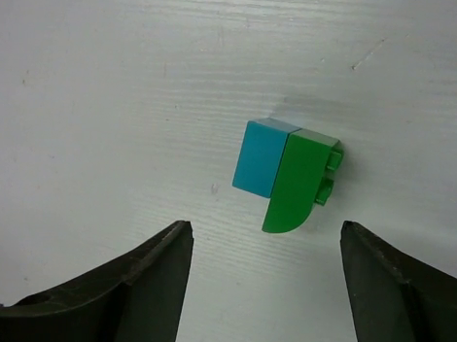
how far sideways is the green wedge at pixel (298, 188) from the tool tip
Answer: 1.4 centimeters right.
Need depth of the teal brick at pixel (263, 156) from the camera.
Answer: 16.9 centimeters.
